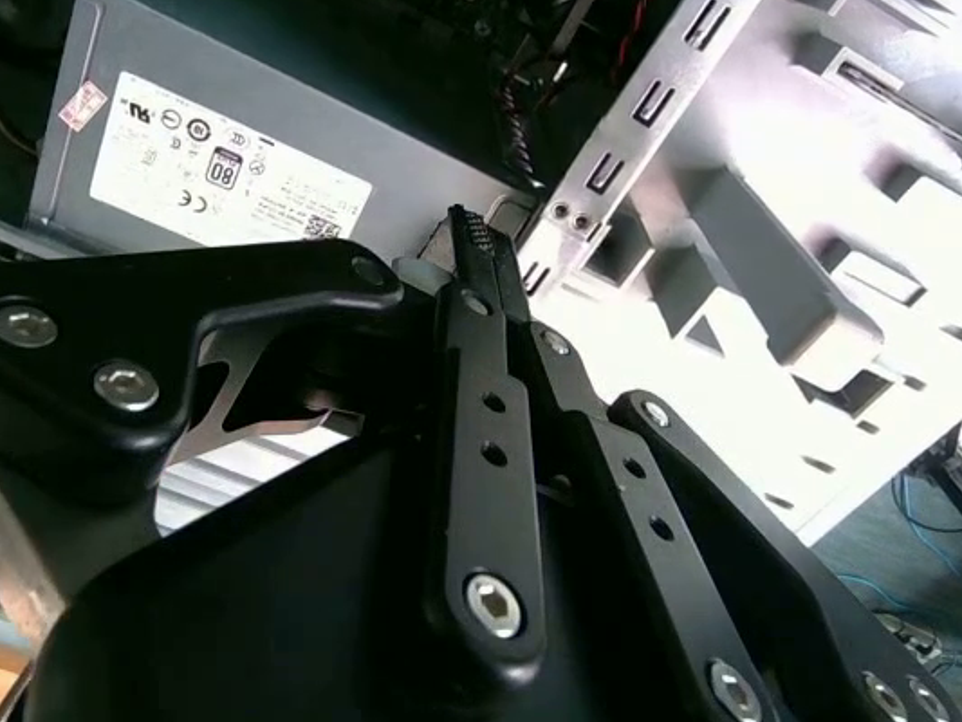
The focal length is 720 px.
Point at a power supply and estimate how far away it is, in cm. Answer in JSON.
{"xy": [259, 143], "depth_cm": 20.8}
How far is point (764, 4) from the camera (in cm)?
32.1
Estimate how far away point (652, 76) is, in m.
0.179
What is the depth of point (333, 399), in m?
0.113
